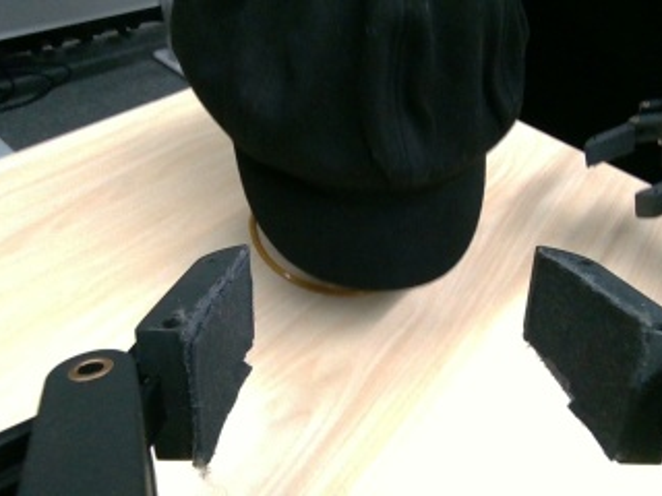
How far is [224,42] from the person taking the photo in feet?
0.75

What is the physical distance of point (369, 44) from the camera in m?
0.20

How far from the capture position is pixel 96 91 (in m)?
1.70

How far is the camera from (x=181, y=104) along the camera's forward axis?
0.51m

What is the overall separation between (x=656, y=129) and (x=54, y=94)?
1887mm

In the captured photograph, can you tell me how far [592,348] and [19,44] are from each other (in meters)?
2.27

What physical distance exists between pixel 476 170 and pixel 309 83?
12.7 cm

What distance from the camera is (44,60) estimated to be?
1.81 meters

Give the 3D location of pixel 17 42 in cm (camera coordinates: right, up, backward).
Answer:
(-120.9, 79.6, -178.1)

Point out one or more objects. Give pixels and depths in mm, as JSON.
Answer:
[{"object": "cap", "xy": [358, 133], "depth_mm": 220}]

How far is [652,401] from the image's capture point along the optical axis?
69 mm

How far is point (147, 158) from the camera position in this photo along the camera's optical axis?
0.44m

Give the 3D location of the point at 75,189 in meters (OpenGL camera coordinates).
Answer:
(-0.225, 0.052, -0.404)

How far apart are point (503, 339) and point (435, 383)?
0.230 ft

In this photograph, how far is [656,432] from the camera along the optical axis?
0.07 m

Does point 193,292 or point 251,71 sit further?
point 251,71

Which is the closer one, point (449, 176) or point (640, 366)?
point (640, 366)

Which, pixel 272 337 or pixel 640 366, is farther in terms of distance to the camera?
pixel 272 337
